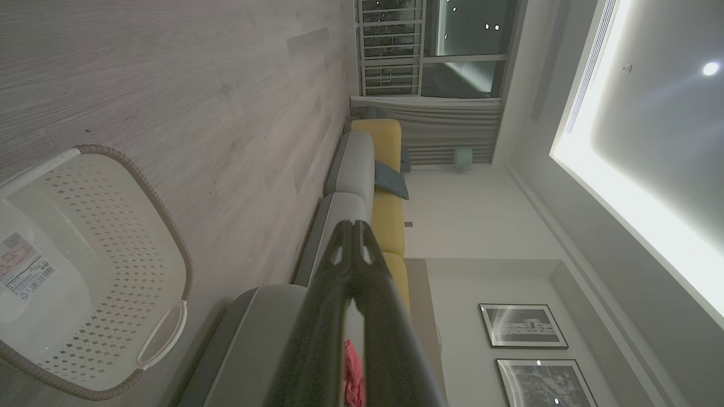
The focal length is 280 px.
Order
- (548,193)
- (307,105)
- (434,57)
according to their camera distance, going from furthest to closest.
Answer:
(434,57), (548,193), (307,105)

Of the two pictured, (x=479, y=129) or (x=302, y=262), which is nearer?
(x=302, y=262)

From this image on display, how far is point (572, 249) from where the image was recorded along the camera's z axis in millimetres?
2988

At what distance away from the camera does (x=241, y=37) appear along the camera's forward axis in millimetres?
968

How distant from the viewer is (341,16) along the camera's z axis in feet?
11.064

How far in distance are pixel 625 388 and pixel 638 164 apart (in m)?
2.052

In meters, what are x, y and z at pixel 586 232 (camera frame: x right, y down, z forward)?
(2.492, 0.417, 2.947)

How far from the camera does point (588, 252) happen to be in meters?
2.883

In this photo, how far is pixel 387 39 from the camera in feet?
13.048

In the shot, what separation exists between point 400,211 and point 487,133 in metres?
2.372

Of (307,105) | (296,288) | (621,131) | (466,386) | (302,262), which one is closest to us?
(296,288)

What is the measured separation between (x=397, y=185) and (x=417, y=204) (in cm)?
61.6

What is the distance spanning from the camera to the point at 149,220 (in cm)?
43.7

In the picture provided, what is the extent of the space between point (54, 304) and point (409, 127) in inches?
168.12

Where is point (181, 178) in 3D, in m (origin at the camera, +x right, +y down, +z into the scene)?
(-0.440, -0.039, 0.678)

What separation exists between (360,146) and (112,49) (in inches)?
91.80

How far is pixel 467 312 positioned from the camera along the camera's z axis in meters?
2.680

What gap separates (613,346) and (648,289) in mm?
577

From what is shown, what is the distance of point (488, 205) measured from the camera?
3.700m

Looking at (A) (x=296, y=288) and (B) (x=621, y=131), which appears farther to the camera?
(B) (x=621, y=131)

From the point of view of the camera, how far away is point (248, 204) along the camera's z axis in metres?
1.017

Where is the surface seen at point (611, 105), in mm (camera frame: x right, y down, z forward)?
(2788, -980, 2924)

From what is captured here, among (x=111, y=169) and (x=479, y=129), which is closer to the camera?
(x=111, y=169)
